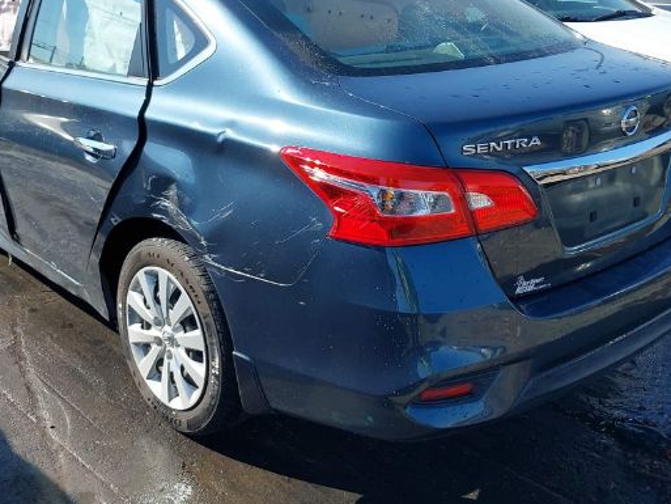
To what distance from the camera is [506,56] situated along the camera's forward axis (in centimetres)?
292

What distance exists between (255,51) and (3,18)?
1.82 meters

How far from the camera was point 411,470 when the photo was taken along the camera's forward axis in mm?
2997

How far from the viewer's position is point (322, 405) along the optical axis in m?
2.50

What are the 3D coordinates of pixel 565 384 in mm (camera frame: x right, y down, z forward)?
(671, 384, 2588)

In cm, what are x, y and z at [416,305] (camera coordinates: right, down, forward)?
(21, 14, 227)

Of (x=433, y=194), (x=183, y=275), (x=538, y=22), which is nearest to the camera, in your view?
(x=433, y=194)

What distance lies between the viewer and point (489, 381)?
7.93 ft

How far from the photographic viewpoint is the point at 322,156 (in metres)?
2.34

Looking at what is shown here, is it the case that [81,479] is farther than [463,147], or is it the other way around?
[81,479]

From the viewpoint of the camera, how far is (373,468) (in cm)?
301

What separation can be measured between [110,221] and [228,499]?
40.7 inches

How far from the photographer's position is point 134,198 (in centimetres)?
288

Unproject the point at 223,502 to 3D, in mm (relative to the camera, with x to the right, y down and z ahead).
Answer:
(-365, 803, 2814)

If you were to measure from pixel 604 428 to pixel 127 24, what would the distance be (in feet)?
7.55

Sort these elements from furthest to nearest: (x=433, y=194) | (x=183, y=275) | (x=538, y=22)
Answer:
1. (x=538, y=22)
2. (x=183, y=275)
3. (x=433, y=194)

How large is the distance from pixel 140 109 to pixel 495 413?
4.94 ft

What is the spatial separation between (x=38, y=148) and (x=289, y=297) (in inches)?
58.8

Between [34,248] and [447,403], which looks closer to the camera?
[447,403]

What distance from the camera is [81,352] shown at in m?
3.68

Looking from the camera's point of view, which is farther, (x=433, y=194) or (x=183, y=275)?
(x=183, y=275)

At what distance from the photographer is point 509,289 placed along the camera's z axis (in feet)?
7.96

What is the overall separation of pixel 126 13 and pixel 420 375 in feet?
5.77
